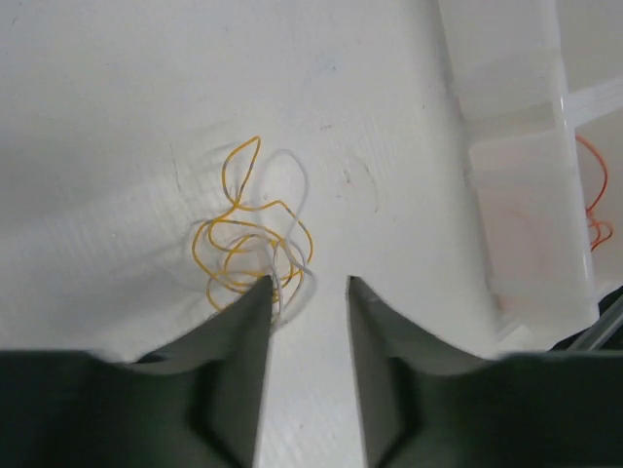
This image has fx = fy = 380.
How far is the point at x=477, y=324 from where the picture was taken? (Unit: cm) About 31.2 cm
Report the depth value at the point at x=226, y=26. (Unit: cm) About 20.0 cm
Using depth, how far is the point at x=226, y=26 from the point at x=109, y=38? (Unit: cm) About 5.8 cm
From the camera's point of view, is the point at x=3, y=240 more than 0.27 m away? No
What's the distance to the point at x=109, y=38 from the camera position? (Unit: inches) About 6.9 in
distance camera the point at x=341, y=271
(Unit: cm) About 24.4 cm
